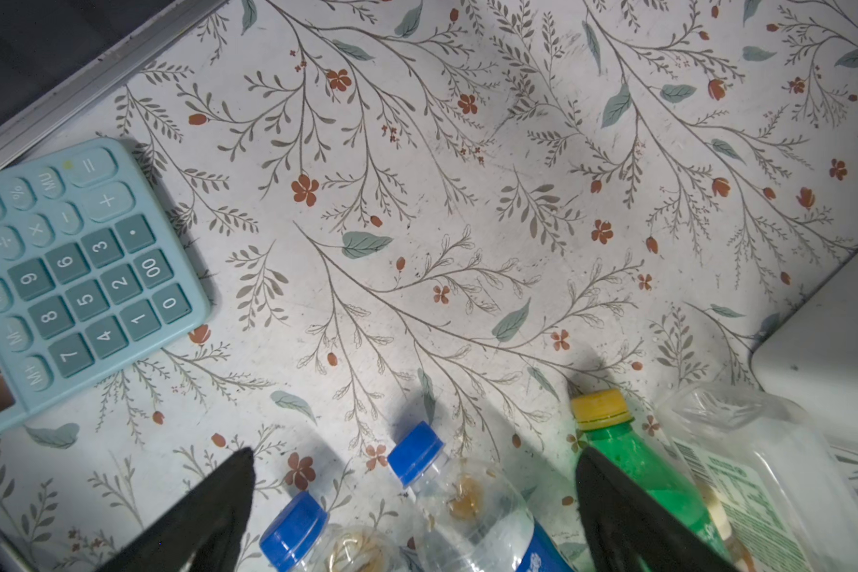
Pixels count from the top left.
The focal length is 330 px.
If this photo were mirrored horizontally, on which side of the gripper would the teal calculator appear, right or left? -> Right
To back away from the teal calculator, should the gripper move toward the left or right side of the image? -> Right
In the camera's view, which direction should the gripper travel to reach the green bottle at (604,418), right or left? -> Right
Swinging the camera right or left: which one points it more away from the green bottle at (604,418)? -> Left
